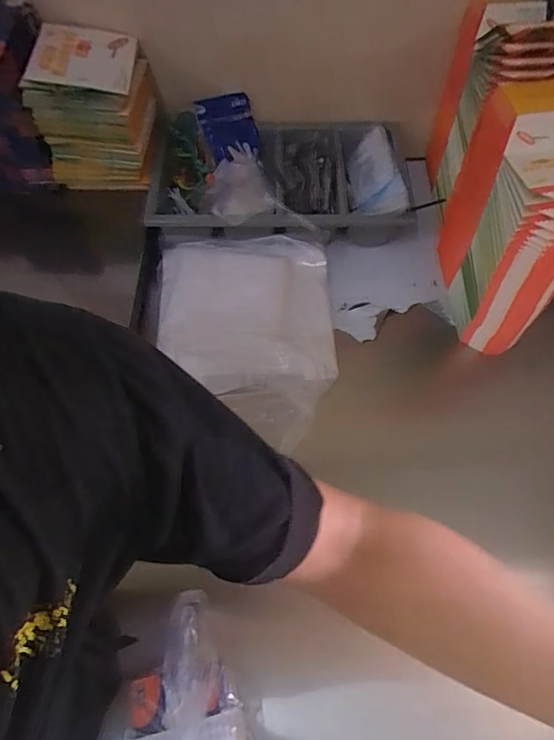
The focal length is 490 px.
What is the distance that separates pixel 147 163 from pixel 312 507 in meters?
0.90

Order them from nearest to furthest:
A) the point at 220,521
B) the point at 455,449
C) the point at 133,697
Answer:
the point at 220,521, the point at 133,697, the point at 455,449

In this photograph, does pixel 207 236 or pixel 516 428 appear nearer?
pixel 516 428

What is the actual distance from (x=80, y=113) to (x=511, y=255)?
2.382 feet

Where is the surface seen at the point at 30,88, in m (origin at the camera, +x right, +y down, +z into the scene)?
(-0.394, -0.450, 0.781)

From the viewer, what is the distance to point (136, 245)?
934 mm

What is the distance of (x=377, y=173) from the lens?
951mm

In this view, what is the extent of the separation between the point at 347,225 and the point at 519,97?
326 mm

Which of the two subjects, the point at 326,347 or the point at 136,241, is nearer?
the point at 326,347

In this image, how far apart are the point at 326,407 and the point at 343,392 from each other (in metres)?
0.05

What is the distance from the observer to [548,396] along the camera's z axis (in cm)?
82.5

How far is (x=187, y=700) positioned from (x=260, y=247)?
712 mm

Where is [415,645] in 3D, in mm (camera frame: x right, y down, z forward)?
(93, 185, 329)

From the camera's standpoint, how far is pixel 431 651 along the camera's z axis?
0.33 metres

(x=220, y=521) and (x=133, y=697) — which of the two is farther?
(x=133, y=697)

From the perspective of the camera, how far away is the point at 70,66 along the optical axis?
33.71 inches

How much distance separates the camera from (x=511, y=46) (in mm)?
668

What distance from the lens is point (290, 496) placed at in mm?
305

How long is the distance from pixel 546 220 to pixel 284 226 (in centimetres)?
45.0

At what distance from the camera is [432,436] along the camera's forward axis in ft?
3.08

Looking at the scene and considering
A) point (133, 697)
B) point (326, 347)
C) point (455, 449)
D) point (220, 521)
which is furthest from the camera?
point (455, 449)

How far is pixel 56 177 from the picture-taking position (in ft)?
3.09

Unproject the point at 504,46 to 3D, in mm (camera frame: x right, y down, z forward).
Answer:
(313, -445, 673)
